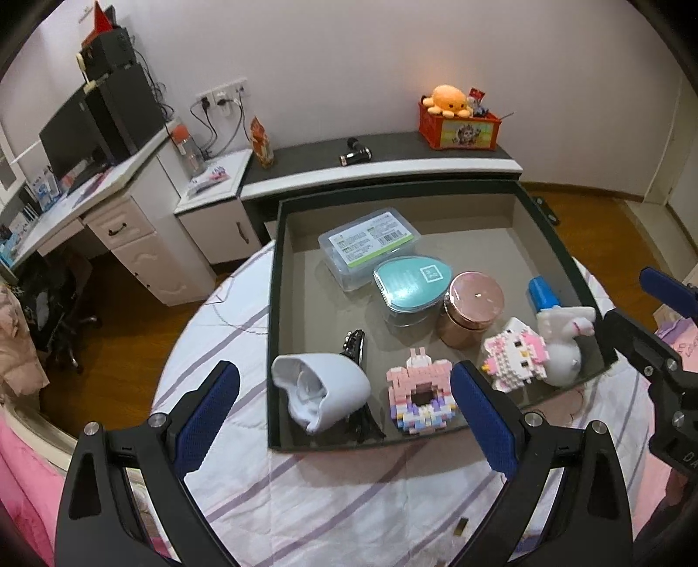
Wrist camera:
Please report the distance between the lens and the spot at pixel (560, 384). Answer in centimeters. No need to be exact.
15 cm
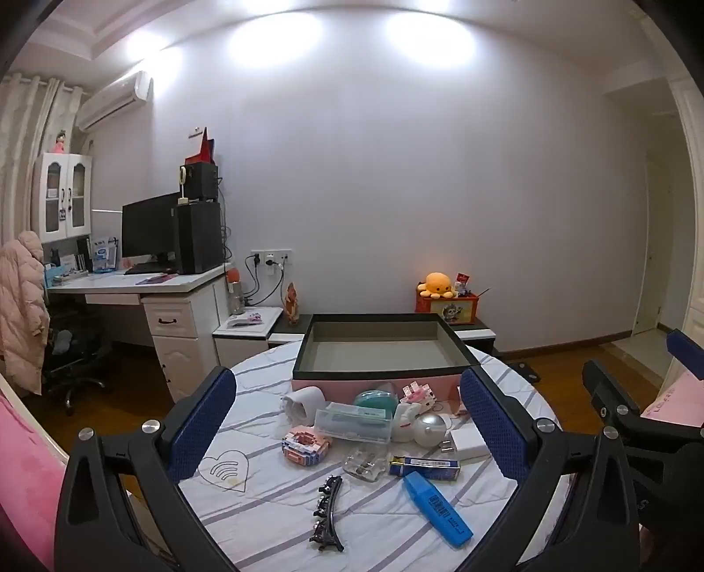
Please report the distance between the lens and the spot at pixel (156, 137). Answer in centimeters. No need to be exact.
132 cm
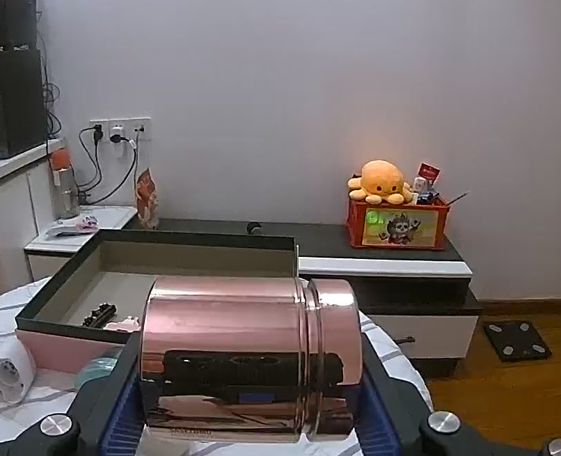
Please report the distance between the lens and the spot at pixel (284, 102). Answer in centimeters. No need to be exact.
145 cm
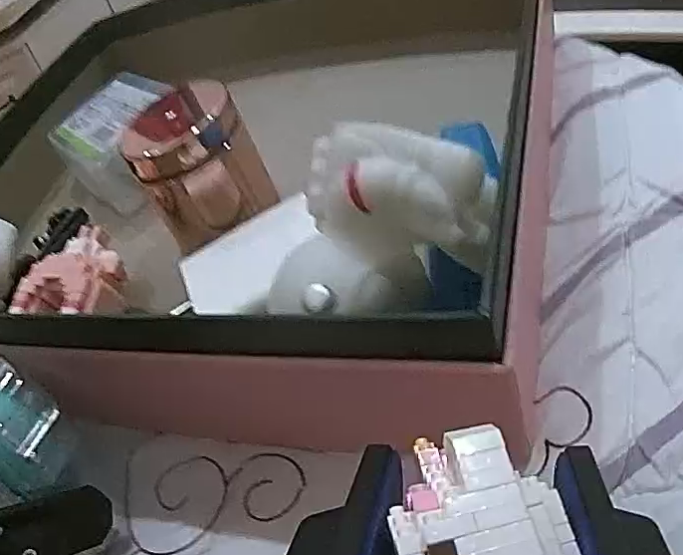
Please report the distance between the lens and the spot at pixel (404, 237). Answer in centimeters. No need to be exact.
14 cm
